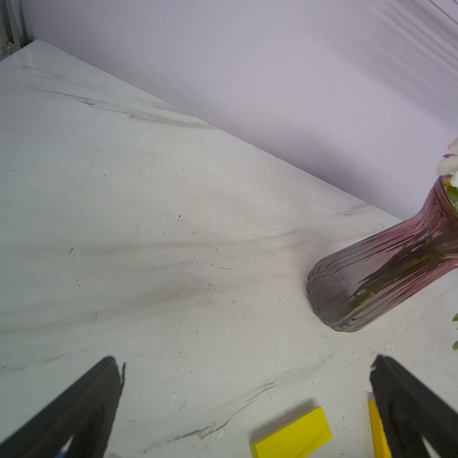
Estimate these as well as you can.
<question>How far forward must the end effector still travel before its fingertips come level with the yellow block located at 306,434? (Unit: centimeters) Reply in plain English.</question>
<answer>The fingertips would come level with the yellow block located at 306,434 after a forward move of 9 cm.</answer>
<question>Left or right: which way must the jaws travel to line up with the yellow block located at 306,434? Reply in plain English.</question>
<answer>With the gripper as reference, the yellow block located at 306,434 sits to the right.</answer>
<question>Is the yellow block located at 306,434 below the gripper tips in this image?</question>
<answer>Yes.</answer>
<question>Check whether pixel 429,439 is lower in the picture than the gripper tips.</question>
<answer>Yes.</answer>
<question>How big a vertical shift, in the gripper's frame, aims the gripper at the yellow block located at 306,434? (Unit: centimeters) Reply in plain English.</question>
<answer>In the gripper's frame, the yellow block located at 306,434 sits relative to its pointing line, up or down, at 23 cm down.</answer>
